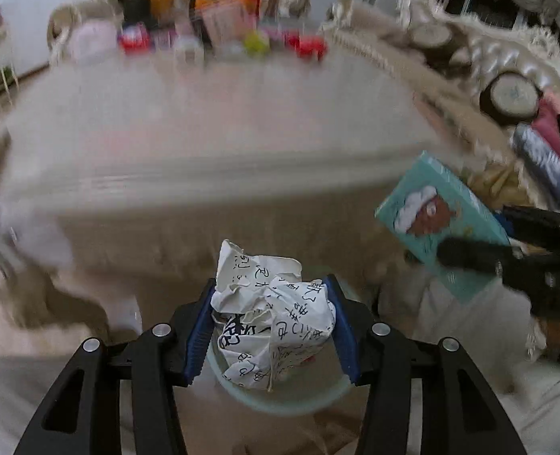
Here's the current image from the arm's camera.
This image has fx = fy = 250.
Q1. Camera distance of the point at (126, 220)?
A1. 0.140 m

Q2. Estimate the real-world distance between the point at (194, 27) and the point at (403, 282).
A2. 0.615 m

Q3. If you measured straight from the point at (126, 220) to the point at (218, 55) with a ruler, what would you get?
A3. 0.288 m

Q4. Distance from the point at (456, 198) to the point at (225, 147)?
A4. 0.147 m

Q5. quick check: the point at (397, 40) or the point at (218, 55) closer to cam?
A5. the point at (218, 55)

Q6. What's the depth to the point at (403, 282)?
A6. 0.483 m

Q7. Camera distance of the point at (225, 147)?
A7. 0.158 m

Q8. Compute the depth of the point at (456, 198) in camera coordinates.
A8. 0.108 m

